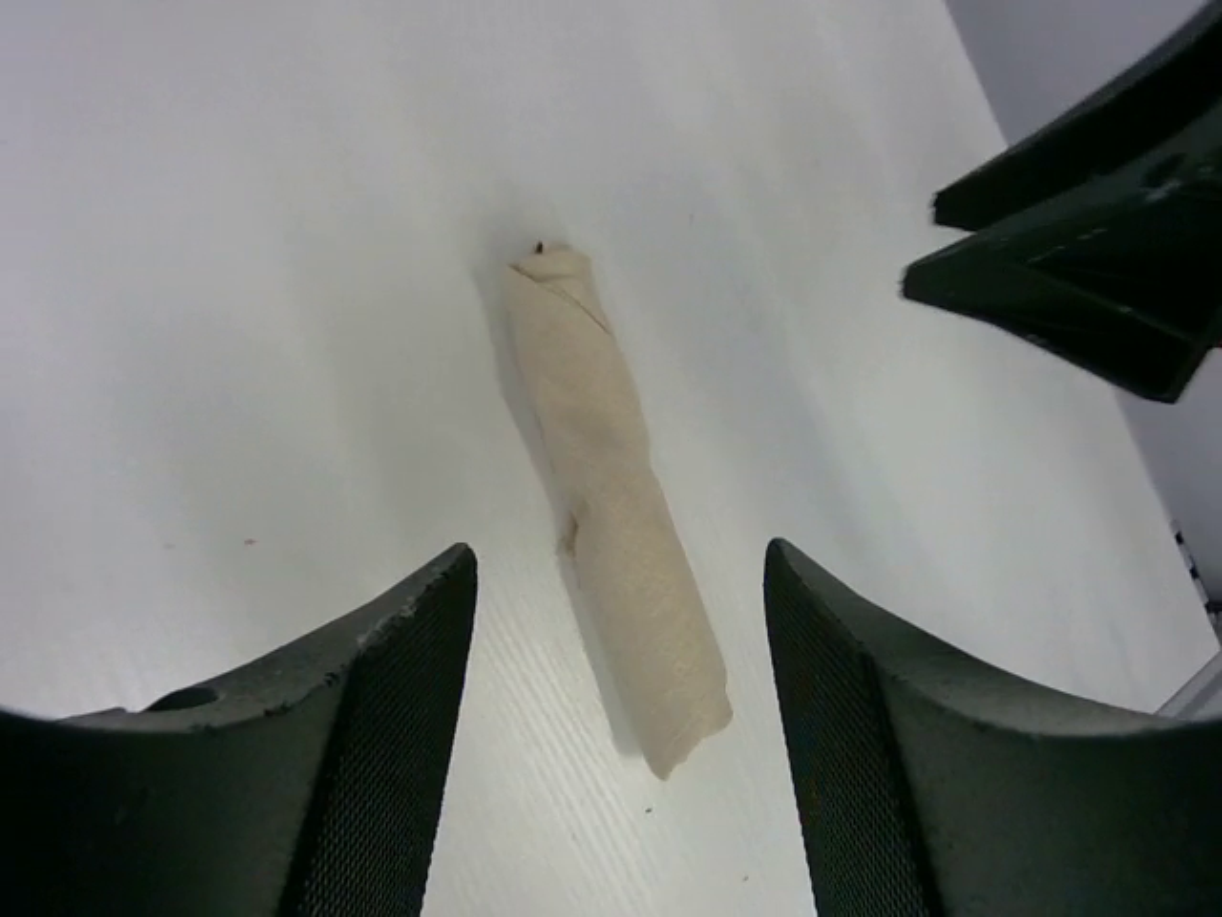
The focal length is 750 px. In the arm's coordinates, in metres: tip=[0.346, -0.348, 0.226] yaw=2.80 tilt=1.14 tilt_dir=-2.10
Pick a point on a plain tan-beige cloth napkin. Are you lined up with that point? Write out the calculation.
Plain tan-beige cloth napkin: pixel (634, 574)
Where the gripper would land if lowered vertically: (437, 598)
Gap right in the image: about 0.094 m
Gap up in the image: about 0.013 m
Image right, in the arm's axes = (cos(yaw), sin(yaw)) = (cos(2.80), sin(2.80)) = (-0.942, 0.335)
Image up, in the arm's axes = (-sin(yaw), cos(yaw)) = (-0.335, -0.942)
Move = gap right * image right + gap up * image up = 0.094 * (-0.942, 0.335) + 0.013 * (-0.335, -0.942) = (-0.093, 0.019) m
Target = tip + move = (0.346, -0.348) + (-0.093, 0.019) = (0.253, -0.329) m
Length of the move = sqrt((-0.093)^2 + 0.019^2) = 0.095 m
Lined up (within 0.02 m)? 0.095 >= 0.02, so no
